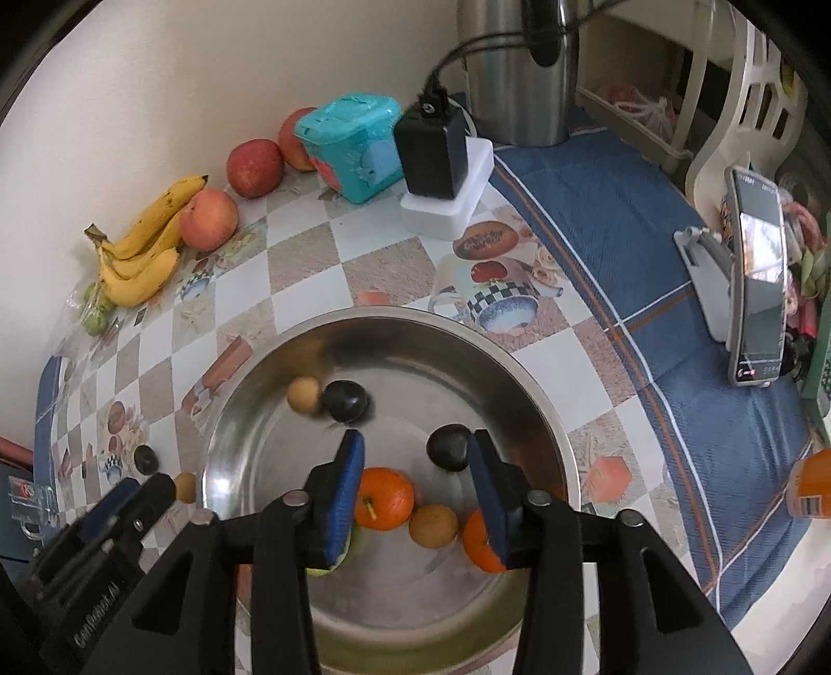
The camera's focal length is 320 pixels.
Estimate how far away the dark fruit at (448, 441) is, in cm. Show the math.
True size ≈ 2.6 cm
Edge pixels: (445, 470), (450, 424)
Size in pixels = sqrt((450 - 445)^2 + (470 - 424)^2) = 46 px
Depth = focal length * true size / size in pixels = 320 * 2.6 / 46 = 18.1 cm
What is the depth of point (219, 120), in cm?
27.1
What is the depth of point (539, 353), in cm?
19.5
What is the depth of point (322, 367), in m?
0.210
